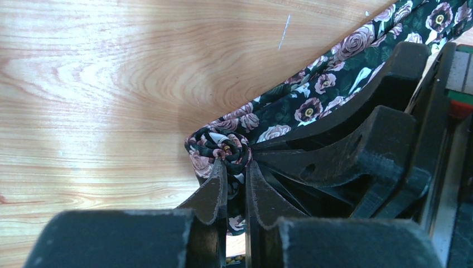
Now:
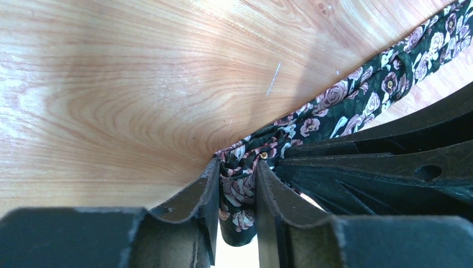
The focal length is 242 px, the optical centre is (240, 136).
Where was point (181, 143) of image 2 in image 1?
[200, 100]
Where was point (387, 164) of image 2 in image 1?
moved
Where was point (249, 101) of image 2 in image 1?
[259, 57]
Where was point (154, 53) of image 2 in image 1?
[165, 26]
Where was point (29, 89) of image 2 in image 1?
[85, 67]
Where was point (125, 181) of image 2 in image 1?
[160, 130]
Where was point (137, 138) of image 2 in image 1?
[164, 97]
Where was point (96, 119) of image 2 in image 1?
[131, 85]
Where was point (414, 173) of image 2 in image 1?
moved
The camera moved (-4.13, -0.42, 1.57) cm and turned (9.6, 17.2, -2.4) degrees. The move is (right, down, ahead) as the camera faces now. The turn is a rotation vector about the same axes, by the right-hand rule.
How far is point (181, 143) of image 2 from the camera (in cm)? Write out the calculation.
Match in image 1: (200, 100)
Lens distortion: small
Without the rotation = (200, 100) rotated by (-9.6, -17.2, 2.4) degrees = (121, 136)
Shift in x = 121 − 181 = -60 px
Pixels from centre = 121 − 240 = -119 px
Depth = (focal length × move right − pixels from centre × move ahead) / shift = (242 × (-4.13) − (-119) × 1.57) / (-60) = (-999.46 − (-186.83)) / (-60) = -812.63 / (-60) = 13.5 cm
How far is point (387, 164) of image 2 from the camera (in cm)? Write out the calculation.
Match in image 1: it moved, so can't triangulate
Estimated depth ≈ 11.2 cm
